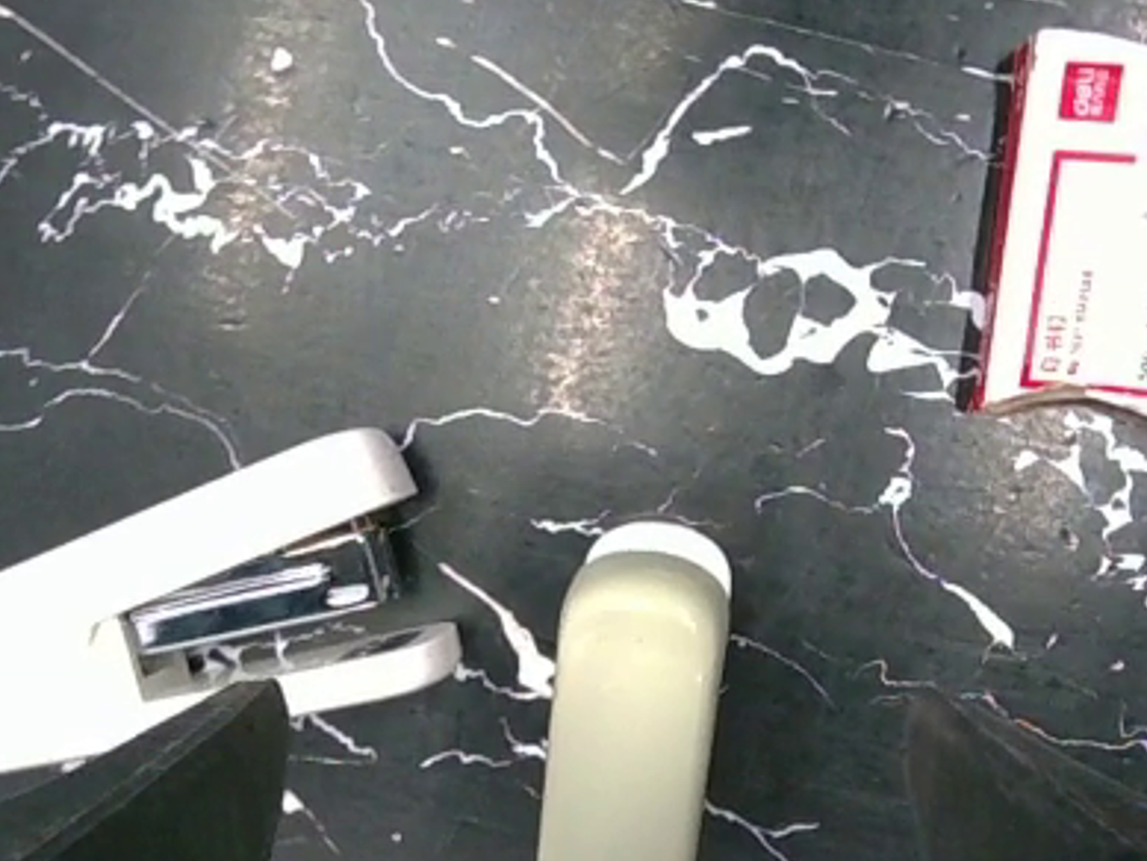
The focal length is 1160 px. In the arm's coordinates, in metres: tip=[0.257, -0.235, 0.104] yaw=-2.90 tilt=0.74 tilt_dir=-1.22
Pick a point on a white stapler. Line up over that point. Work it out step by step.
White stapler: at (255, 576)
Spot straight below the gripper: (621, 647)
Error right in the image ≈ -0.074 m
Error up in the image ≈ 0.006 m
Image right, in the arm's axes = (cos(yaw), sin(yaw)) = (cos(-2.90), sin(-2.90)) = (-0.971, -0.239)
Image up, in the arm's axes = (-sin(yaw), cos(yaw)) = (0.239, -0.971)
Move = error right × image right + error up × image up = -0.074 × (-0.971, -0.239) + 0.006 × (0.239, -0.971) = (0.073, 0.012) m
New position = tip + move = (0.257, -0.235) + (0.073, 0.012) = (0.330, -0.223) m
Distance to move = √(0.073² + 0.012²) = 0.074 m
Lined up before moving (within 0.02 m)? 0.074 ≥ 0.02, so no
